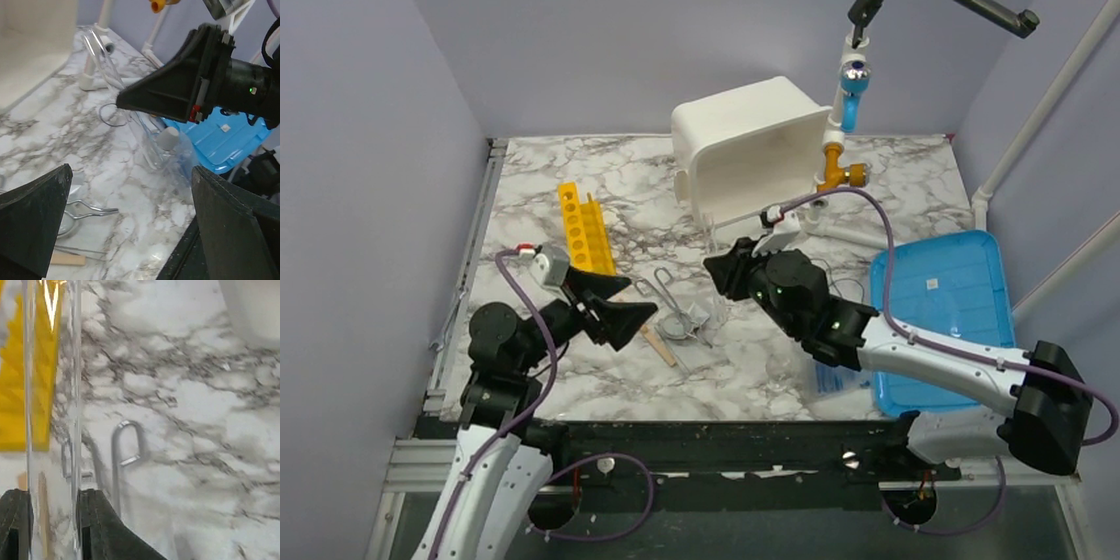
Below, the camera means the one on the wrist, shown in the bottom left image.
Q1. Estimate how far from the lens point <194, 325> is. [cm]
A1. 44.7 centimetres

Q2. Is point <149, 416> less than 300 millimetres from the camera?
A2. no

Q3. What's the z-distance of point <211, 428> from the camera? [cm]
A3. 38.9 centimetres

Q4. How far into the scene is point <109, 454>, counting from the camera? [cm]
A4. 40.8 centimetres

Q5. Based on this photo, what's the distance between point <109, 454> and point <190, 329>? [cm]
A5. 15.0 centimetres

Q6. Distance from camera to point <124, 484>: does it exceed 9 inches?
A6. yes

